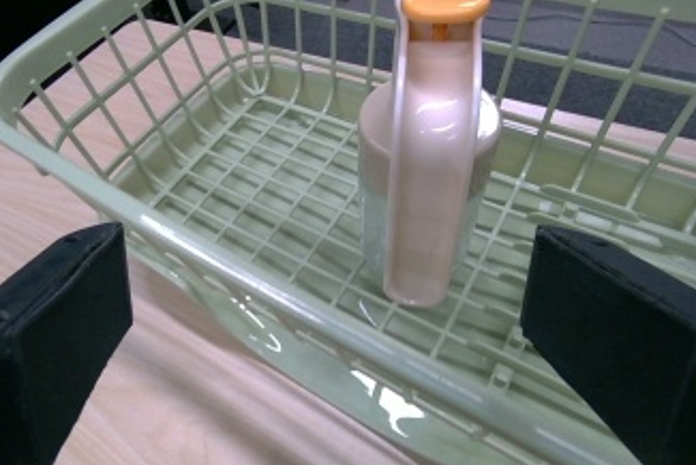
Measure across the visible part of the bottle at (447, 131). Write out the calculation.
True size ≈ 5.4 cm
Edge pixels: (360, 131), (497, 131)
Size in the image = 497 - 360 = 137 px
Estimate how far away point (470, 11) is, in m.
0.131
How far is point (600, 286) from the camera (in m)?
0.078
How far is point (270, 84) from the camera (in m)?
0.381
